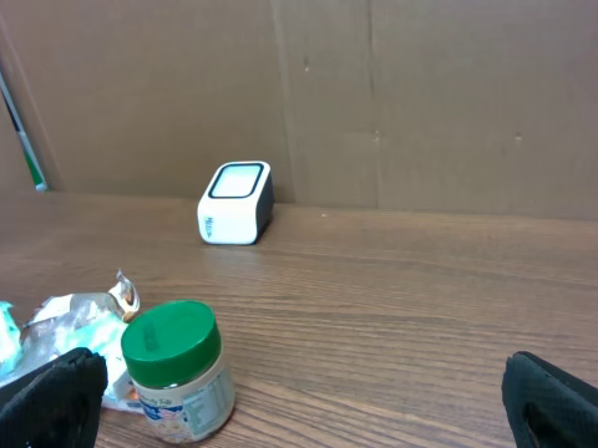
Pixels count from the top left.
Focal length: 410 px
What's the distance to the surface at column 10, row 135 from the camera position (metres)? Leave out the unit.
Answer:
1.020
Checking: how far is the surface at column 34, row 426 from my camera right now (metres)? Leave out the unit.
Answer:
0.074
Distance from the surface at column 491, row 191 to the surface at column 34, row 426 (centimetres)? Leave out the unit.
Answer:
59.4
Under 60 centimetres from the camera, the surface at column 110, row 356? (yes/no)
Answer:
yes
